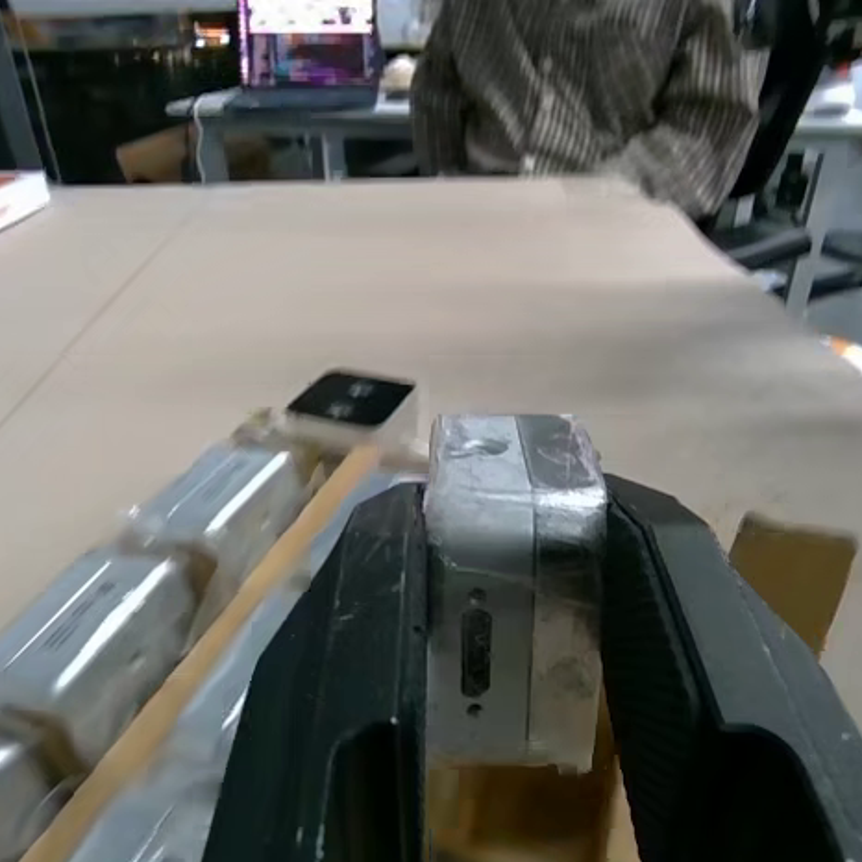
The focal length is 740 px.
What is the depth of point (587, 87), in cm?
98.4
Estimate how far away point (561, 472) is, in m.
0.093
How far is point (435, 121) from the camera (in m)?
1.131
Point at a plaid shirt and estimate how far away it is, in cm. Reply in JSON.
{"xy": [637, 91], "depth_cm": 95.8}
